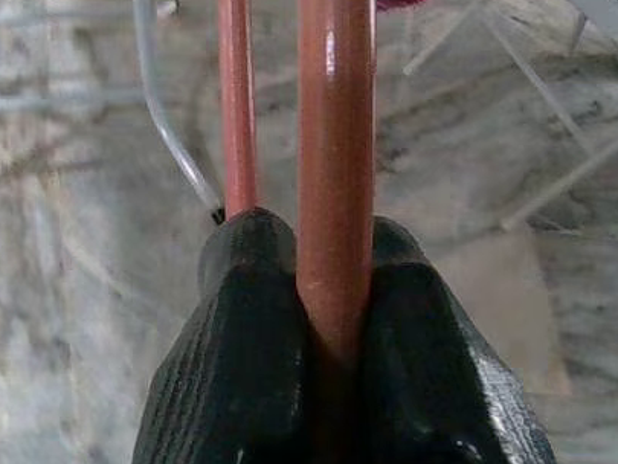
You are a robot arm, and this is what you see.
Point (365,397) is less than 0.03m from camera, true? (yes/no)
No.
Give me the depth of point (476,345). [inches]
Approximately 2.5in.
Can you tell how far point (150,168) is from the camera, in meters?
Somewhere near 1.069m.
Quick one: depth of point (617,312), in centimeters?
It's about 109.6cm away.
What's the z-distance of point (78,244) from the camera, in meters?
About 0.959m.
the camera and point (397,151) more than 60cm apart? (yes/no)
Yes.
